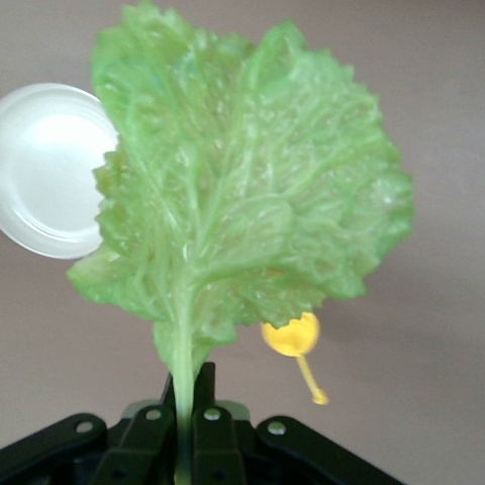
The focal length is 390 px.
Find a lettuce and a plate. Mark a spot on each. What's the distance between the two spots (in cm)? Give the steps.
Lettuce: at (255, 187), depth ≈ 11.6 cm
Plate: at (43, 136), depth ≈ 45.6 cm
Offset across the image ≈ 24.4 cm
Depth offset = 45.6 − 11.6 = 34.0 cm
Straight-line distance = √(offset across the image² + depth offset²) = √(24.4² + 34.0²) = 41.8 cm
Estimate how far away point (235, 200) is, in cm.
11.6
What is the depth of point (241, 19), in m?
0.426
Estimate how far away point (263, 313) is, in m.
0.142
